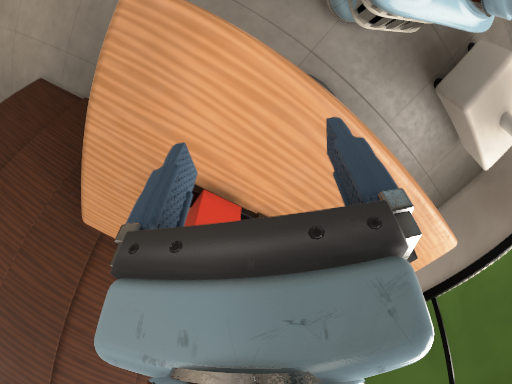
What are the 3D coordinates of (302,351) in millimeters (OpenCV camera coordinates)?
(10, 33, 38)

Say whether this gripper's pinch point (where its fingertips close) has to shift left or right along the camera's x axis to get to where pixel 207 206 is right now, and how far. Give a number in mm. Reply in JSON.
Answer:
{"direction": "left", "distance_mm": 93}

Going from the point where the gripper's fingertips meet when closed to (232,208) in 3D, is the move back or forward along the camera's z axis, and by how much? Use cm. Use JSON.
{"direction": "forward", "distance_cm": 31.0}

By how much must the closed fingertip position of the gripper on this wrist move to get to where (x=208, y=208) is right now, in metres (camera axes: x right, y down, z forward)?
(-0.091, 0.063, 0.272)

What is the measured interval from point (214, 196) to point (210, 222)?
0.066m

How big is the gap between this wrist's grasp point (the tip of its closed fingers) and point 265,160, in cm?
27.1

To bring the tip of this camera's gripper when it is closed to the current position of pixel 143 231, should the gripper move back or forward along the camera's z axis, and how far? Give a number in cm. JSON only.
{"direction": "back", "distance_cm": 7.6}

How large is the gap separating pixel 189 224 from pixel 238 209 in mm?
108

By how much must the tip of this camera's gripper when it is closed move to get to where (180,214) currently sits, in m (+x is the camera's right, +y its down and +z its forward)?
(-0.045, 0.044, -0.024)

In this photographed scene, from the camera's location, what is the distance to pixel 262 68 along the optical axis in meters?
0.301

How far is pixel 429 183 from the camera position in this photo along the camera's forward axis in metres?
1.384

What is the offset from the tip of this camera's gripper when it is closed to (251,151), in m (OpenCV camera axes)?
(-0.009, -0.043, 0.256)

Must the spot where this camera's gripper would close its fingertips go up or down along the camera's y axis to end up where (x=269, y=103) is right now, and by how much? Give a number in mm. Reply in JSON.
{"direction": "up", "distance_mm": 110}

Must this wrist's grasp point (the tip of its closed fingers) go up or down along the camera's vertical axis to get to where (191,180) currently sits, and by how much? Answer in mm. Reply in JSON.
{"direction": "down", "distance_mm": 23}

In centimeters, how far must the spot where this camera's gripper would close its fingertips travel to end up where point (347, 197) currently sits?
7.0

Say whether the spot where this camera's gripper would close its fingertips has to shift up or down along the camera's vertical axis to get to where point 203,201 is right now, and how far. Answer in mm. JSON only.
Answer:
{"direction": "down", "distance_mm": 49}

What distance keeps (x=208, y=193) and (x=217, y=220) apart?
2.46 inches

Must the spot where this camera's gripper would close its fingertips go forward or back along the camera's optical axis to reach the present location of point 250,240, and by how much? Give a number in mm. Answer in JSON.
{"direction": "back", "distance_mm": 86}

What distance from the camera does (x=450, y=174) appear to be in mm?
1308

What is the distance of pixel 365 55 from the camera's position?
0.855 metres
